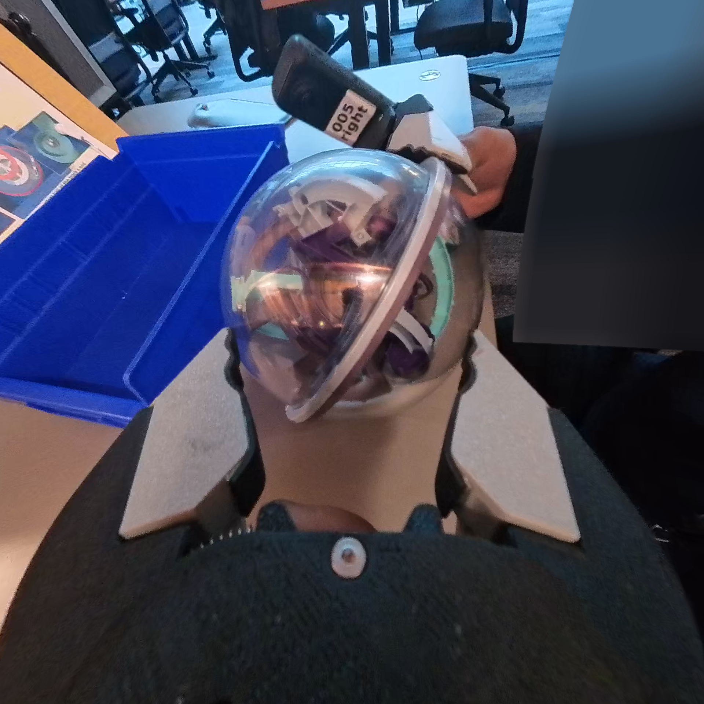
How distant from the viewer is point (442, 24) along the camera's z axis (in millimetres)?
1458

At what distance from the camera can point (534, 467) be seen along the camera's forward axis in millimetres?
69

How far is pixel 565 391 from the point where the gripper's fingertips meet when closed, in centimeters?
34.4

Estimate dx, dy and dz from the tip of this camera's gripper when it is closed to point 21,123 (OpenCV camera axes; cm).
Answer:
(-34.7, -22.5, 15.8)

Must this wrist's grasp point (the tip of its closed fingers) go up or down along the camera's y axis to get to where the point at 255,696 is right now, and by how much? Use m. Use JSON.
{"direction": "down", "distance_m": 0.058}

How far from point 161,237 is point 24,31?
59.8 cm

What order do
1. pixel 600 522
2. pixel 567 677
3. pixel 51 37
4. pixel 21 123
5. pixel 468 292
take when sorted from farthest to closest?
1. pixel 51 37
2. pixel 21 123
3. pixel 468 292
4. pixel 600 522
5. pixel 567 677

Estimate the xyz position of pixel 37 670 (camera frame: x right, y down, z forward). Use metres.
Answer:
(-0.044, 0.045, 0.042)

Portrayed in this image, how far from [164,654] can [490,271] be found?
1.400 m

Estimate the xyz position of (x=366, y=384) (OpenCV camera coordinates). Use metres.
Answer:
(0.006, 0.013, 0.119)

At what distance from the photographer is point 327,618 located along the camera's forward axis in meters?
0.043

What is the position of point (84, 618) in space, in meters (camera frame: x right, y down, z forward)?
(-0.042, 0.042, 0.046)

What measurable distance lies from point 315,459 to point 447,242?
0.580ft

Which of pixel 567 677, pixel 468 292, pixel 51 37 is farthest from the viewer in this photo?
pixel 51 37

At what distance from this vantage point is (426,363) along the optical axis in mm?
119

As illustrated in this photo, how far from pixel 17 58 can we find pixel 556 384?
0.713 metres

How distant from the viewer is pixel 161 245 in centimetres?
39.3

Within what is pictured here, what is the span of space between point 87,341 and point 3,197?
0.509ft

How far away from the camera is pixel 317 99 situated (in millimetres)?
231

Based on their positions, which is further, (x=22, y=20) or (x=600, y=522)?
(x=22, y=20)

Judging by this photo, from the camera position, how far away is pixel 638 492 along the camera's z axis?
236 mm

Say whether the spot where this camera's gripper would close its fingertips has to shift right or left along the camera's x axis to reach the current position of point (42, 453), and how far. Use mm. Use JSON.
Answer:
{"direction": "left", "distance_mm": 280}

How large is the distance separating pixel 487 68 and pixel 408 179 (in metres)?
3.050

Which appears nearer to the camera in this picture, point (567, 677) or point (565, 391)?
point (567, 677)

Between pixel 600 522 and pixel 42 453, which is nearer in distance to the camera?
pixel 600 522

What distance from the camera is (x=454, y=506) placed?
2.81 inches

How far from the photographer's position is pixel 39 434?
27.9 cm
